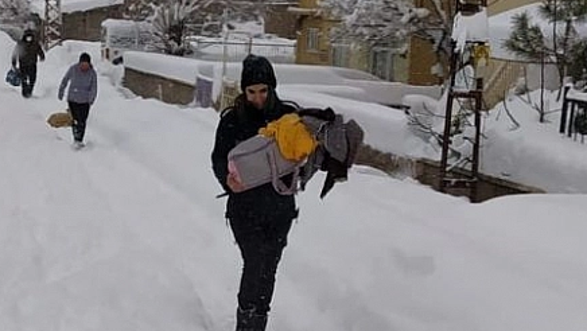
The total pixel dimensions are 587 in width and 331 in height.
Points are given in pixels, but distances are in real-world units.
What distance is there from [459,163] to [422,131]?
824 mm

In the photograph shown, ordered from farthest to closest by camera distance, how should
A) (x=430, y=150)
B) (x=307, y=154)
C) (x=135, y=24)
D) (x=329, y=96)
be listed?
(x=135, y=24)
(x=329, y=96)
(x=430, y=150)
(x=307, y=154)

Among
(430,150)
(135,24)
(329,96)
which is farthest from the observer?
(135,24)

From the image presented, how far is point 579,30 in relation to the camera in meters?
12.6

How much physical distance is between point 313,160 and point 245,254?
69 cm

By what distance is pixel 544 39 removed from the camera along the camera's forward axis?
12568mm

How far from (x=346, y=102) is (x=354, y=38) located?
760 cm

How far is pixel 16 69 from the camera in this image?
69.6 ft

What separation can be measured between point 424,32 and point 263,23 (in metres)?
16.9

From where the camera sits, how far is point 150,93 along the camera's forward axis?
23260 mm

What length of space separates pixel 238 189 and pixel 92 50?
2829 cm

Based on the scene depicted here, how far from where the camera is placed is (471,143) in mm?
11405

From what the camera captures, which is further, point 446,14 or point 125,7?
point 125,7

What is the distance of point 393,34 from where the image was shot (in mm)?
20272

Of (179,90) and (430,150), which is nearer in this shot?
(430,150)

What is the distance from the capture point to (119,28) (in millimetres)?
31429

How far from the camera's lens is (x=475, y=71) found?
413 inches

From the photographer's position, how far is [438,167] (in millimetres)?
11776

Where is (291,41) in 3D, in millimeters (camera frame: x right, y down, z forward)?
(-84, -5213, 37259)

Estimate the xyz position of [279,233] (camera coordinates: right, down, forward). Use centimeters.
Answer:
(-8, 38, 501)

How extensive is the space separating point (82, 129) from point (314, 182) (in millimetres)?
5109

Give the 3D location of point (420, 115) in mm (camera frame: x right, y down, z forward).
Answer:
(1827, -728, 12924)

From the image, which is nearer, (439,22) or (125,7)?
(439,22)
